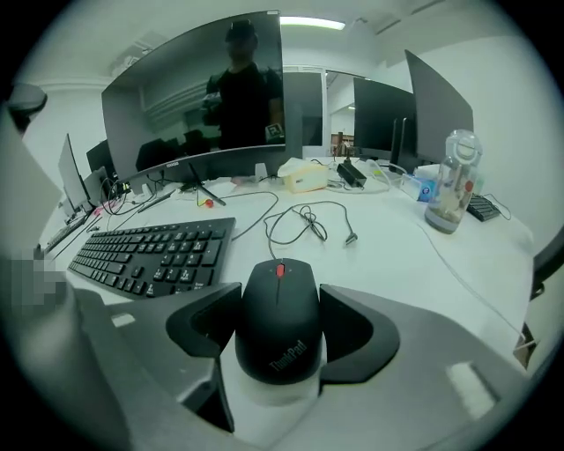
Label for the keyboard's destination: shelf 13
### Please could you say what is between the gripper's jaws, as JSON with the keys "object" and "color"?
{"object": "computer mouse", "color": "black"}

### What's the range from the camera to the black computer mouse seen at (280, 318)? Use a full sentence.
The camera is separated from the black computer mouse seen at (280, 318) by 80 millimeters.

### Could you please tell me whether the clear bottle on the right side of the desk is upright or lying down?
The bottle is standing upright.

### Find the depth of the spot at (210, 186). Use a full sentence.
From the look of it, the spot at (210, 186) is 381 millimeters from the camera.

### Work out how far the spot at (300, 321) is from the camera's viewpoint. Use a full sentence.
The spot at (300, 321) is at a depth of 80 millimeters.

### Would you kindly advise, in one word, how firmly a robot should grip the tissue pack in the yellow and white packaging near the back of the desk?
Gently

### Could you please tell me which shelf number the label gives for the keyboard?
Shelf 13

